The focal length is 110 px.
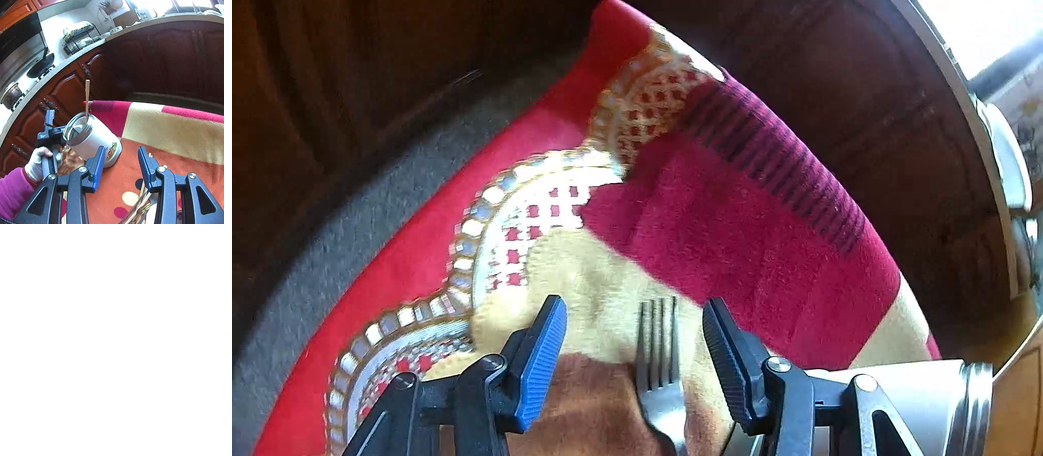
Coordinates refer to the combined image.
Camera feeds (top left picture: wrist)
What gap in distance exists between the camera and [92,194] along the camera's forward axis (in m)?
0.205

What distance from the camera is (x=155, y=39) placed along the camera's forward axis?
617 millimetres

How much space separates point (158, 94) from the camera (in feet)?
3.430

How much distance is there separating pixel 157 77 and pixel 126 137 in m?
0.826

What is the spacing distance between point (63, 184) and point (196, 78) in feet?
3.126

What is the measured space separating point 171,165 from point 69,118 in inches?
31.39

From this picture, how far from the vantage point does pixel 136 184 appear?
184 mm

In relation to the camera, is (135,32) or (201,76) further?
(135,32)

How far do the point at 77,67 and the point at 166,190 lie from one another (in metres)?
0.910

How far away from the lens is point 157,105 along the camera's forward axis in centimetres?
24.2

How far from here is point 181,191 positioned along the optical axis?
0.053 meters

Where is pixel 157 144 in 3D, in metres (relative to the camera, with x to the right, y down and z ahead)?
(0.102, 0.074, 0.217)

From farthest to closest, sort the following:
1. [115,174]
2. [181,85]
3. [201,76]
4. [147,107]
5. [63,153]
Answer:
[181,85] > [201,76] > [63,153] > [147,107] > [115,174]

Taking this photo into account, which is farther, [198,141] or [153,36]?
[153,36]

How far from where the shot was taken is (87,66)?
0.844 metres

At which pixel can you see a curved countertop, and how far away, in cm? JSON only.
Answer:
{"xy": [53, 68], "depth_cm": 65.2}

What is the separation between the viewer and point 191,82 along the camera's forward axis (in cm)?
67.9

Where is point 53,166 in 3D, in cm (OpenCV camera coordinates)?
(-15.7, 13.8, 22.4)
